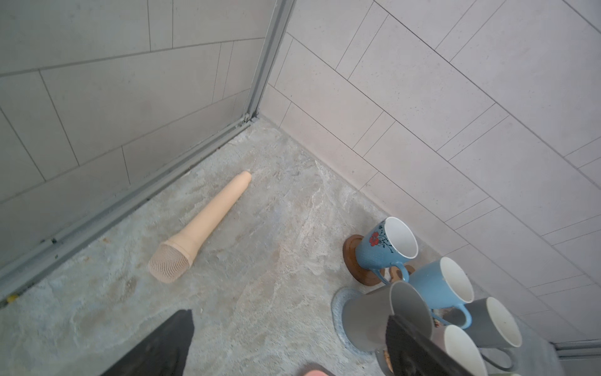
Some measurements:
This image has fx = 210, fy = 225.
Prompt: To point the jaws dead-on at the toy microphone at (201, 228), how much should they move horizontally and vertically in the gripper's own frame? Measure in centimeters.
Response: The sideways and vertical offset from the gripper's axis to the toy microphone at (201, 228) is 13 centimeters to the left and 9 centimeters down.

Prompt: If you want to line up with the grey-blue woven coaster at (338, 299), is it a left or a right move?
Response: That's right.

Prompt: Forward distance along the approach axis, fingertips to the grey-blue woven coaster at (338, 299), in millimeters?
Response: Roughly 214 millimeters ahead of the tips.

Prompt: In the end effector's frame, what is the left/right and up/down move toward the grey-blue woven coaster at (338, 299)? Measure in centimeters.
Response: Move 9 centimeters to the right and 25 centimeters down.

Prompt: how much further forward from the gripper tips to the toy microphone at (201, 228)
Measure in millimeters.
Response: Something like 211 millimeters.

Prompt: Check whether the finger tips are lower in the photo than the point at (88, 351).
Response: No.

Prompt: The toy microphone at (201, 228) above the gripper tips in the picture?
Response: Yes.

